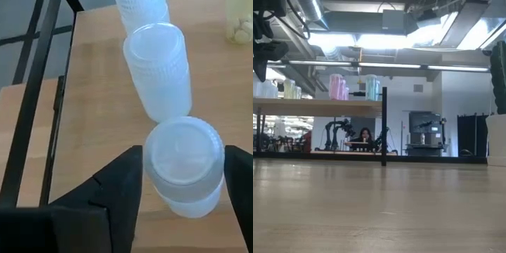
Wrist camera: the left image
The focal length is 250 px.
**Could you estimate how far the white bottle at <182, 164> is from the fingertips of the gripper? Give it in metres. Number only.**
0.018

